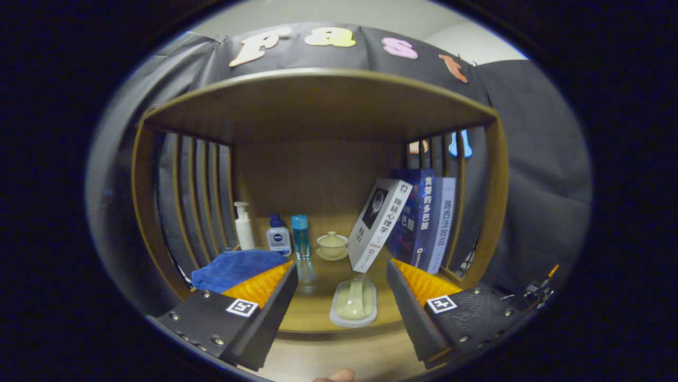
The camera is separated from the books at x=418, y=222 by 31.8 centimeters.
Measured from the camera, the desk at x=313, y=313 is 22.4 centimeters away.
The scene depth at the wooden shelf at x=317, y=100 is 20.8 centimeters.
Depth-wise, of the spot at x=248, y=97 and the spot at x=331, y=129, the nearer is the spot at x=248, y=97.
Comparing the spot at x=271, y=180 and the spot at x=444, y=202, the more distant object is the spot at x=271, y=180.
Measured from the camera, the spot at x=266, y=192 is 47.2 centimeters away.
The camera sees the spot at x=209, y=281 at a depth of 19.8 centimeters.
The depth of the spot at x=274, y=220 is 42.0 centimeters.
